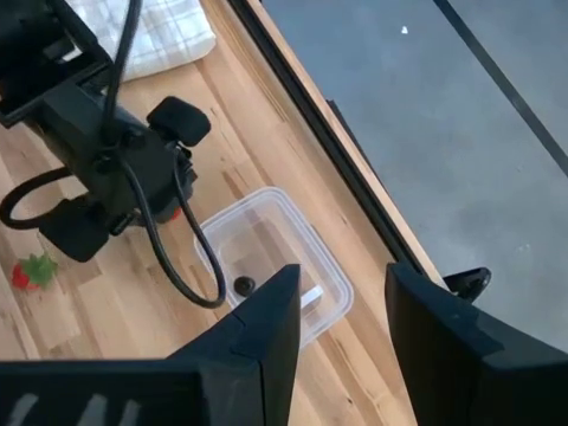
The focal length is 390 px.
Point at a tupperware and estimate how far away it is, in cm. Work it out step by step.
Position in the image: (269, 256)
Opposite edges: (229, 303), (320, 238)
Apparent size = sqrt((320 - 229)**2 + (303 - 238)**2) = 112 px
True size ~ 14.0 cm
Distance = focal length * true size / apparent size = 390 * 14.0 / 112 = 48.8 cm
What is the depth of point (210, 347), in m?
0.061
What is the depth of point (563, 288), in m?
1.529
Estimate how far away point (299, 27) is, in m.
1.768
